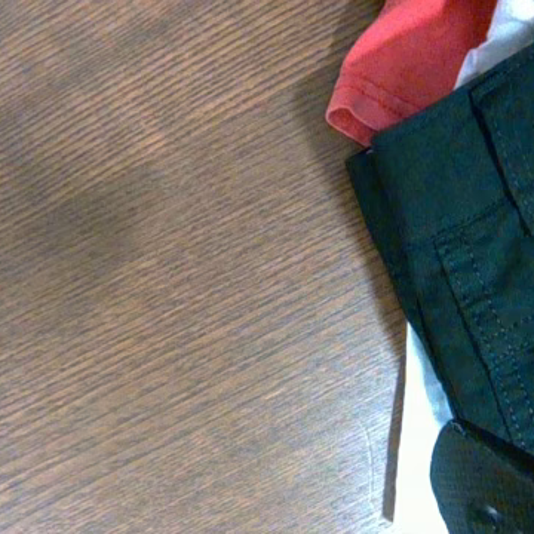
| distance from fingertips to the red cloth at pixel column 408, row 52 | 16.1 cm. |
